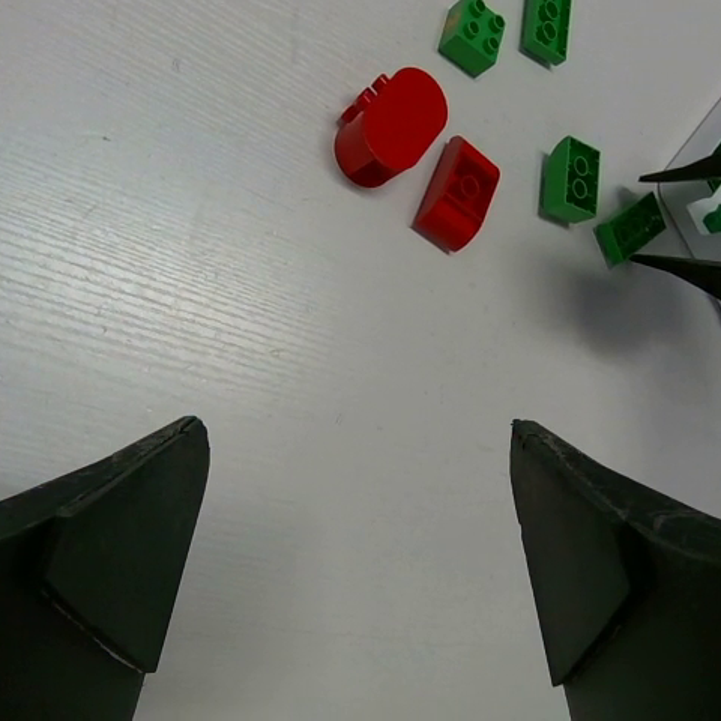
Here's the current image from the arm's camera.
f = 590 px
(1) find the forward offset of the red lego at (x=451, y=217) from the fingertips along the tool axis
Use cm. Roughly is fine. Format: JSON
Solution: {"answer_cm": 20}
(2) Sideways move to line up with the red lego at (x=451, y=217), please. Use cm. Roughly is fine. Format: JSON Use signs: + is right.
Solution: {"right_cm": 5}
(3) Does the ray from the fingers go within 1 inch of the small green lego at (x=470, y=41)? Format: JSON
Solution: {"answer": false}
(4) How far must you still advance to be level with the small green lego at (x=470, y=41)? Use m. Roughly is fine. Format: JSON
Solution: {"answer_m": 0.29}
